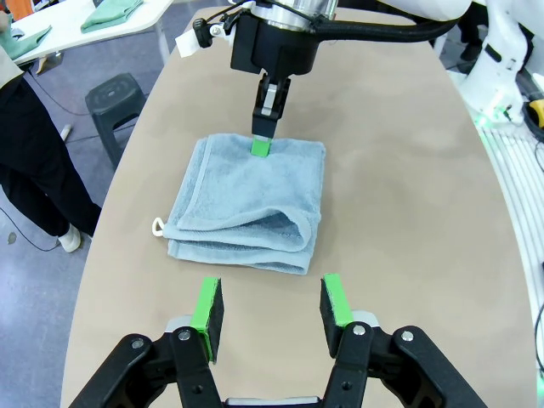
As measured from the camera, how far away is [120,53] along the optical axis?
2267 mm

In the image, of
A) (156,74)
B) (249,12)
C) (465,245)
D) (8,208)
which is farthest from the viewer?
(156,74)

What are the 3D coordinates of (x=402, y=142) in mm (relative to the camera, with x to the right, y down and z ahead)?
(203, -104, 438)

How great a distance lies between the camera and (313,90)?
1.640 feet

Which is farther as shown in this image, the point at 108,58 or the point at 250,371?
the point at 108,58

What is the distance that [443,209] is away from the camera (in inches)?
14.89

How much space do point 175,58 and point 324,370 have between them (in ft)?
2.025

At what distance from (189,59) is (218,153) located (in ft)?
0.931

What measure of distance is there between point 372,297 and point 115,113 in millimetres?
1336

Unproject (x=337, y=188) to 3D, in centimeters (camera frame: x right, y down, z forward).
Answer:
(8.7, -2.8, 39.7)

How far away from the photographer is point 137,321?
0.312 metres

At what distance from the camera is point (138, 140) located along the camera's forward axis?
1.482 ft

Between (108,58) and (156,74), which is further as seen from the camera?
(108,58)

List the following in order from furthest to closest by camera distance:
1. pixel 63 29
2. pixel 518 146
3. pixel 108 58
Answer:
1. pixel 108 58
2. pixel 63 29
3. pixel 518 146

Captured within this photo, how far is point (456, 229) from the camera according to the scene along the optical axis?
1.190ft

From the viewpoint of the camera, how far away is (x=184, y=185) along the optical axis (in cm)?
40.0

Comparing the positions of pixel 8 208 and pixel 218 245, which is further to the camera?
pixel 8 208

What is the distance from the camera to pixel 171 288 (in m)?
0.332

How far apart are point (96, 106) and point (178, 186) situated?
45.09 inches

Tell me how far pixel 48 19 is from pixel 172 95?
105.5cm

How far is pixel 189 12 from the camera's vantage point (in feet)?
8.565

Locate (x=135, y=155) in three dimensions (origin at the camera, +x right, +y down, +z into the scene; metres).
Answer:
(-0.207, -0.084, 0.437)

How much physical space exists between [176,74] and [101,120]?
2.934ft
